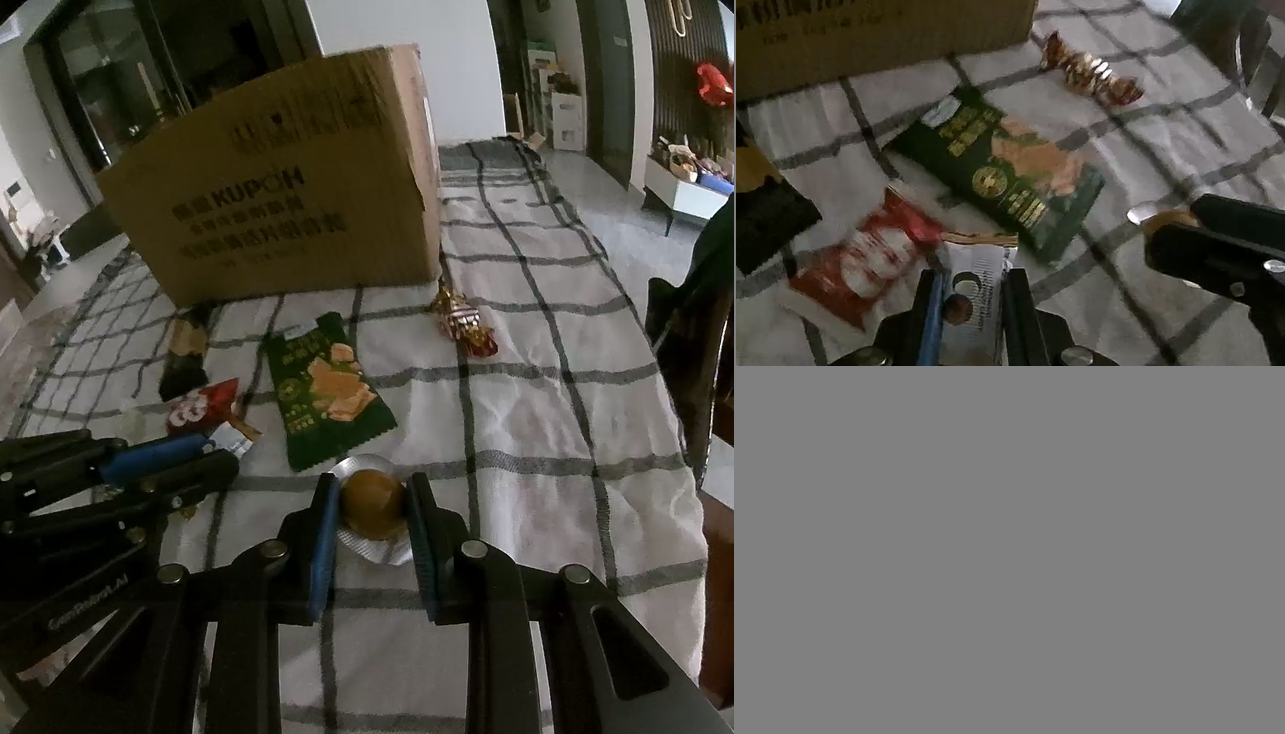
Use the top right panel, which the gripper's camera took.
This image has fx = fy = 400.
### How much distance separates the camera from the red-gold candy wrapper at x=1092, y=72?
20.5 centimetres.

### How much distance separates the camera from the green chip bag at x=1010, y=167?
16.7 centimetres.

### How much distance separates the camera from the white-and-gold snack packet at x=974, y=312?
11.5 centimetres.

### How much distance separates the camera from the black-and-gold packet at x=748, y=187?
14.9 centimetres.

### How much distance separates the camera from the red packet at x=866, y=259?
13.0 centimetres.

### Calculate the distance from the white-and-gold snack packet at x=974, y=312 to the red packet at x=866, y=259.
It comes to 4.1 centimetres.

